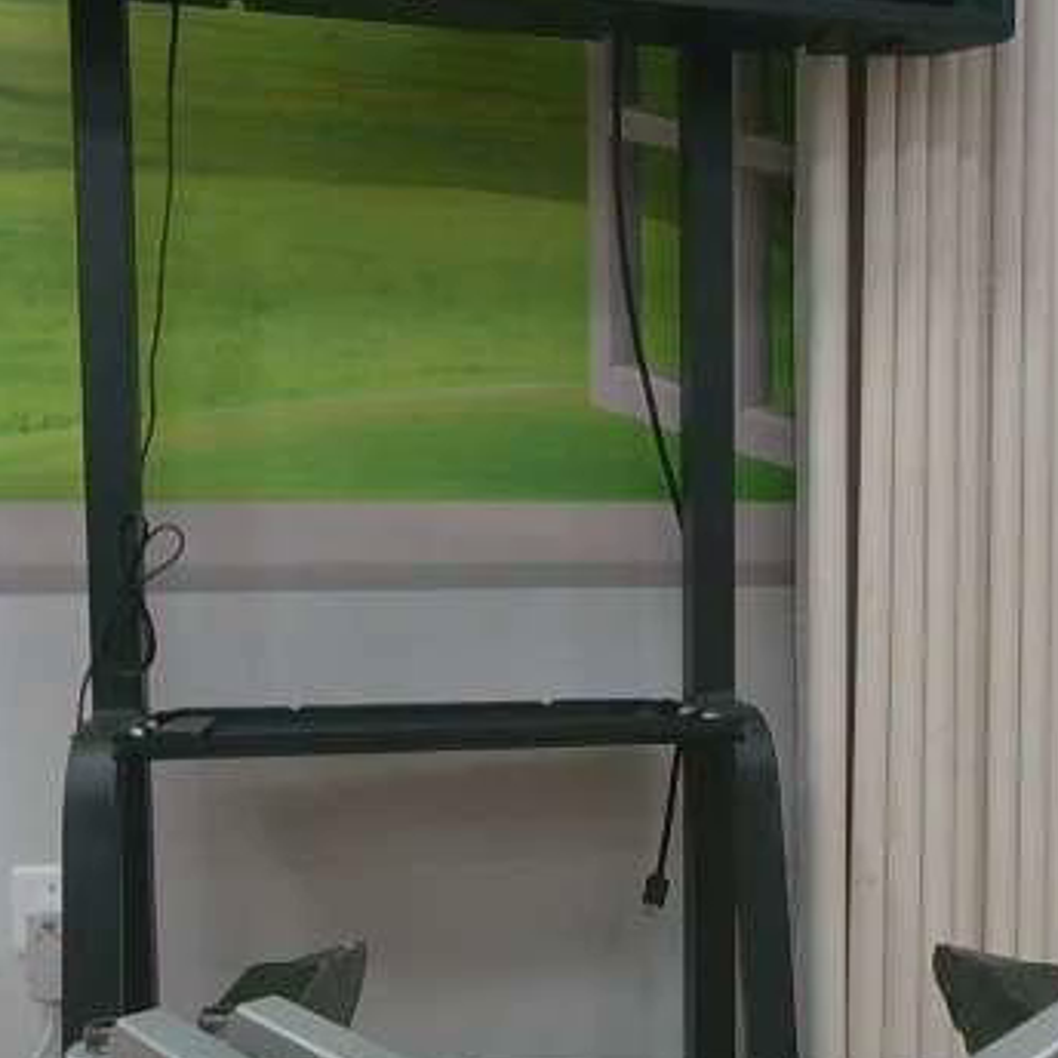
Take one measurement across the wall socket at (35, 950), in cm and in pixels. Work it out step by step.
Physical size: about 12.4 cm
Edges: (35, 865), (35, 998)
Apparent size = 998 - 865 = 133 px
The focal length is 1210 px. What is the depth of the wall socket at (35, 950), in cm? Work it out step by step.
Distance from the camera = focal length * physical size / apparent size = 1210 * 12.4 / 133 = 112.8 cm
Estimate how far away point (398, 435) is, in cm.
114.2
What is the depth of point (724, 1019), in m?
1.119
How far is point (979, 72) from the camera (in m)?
1.074
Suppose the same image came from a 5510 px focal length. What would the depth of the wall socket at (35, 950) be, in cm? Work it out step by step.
Distance from the camera = focal length * physical size / apparent size = 5510 * 12.4 / 133 = 513.7 cm
